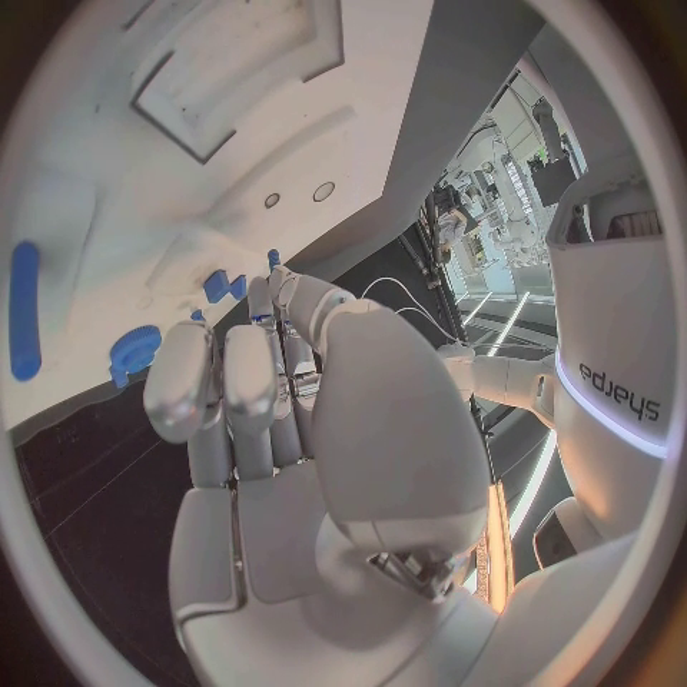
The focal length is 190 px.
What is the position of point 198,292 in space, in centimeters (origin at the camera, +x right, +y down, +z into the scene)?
(-13.7, -4.0, 16.1)

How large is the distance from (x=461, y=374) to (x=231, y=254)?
1.671ft

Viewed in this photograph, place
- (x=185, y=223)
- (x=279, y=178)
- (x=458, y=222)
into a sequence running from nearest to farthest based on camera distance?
1. (x=185, y=223)
2. (x=279, y=178)
3. (x=458, y=222)

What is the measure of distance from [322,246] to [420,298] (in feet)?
1.69

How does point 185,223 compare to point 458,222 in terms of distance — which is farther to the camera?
point 458,222

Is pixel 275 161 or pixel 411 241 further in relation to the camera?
pixel 411 241

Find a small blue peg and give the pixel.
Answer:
[272, 261]

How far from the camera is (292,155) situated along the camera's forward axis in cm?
9.9

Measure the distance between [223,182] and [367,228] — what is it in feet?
1.05

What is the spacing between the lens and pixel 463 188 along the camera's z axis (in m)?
2.23

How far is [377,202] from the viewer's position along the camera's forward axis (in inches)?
10.41

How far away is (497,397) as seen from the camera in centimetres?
36.6

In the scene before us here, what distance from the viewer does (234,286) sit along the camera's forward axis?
19.2 cm

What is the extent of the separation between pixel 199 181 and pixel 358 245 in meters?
0.41

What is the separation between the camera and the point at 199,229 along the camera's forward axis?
0.339ft

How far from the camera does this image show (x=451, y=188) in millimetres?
2093

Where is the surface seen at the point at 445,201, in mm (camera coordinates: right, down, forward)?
(1486, -1557, 2132)

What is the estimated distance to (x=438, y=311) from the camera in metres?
0.69
